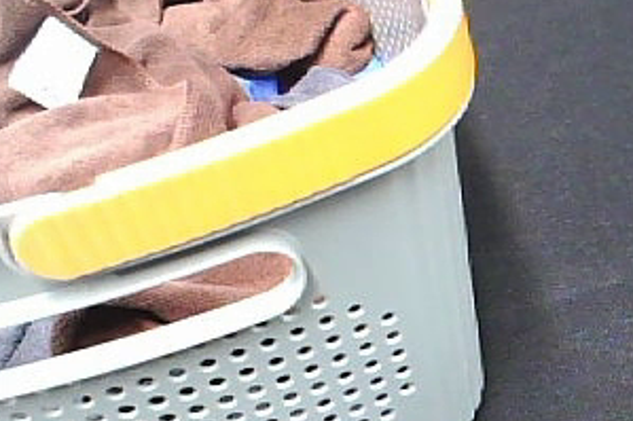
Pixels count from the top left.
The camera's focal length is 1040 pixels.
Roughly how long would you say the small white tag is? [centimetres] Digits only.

3.5

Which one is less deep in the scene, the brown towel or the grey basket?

grey basket

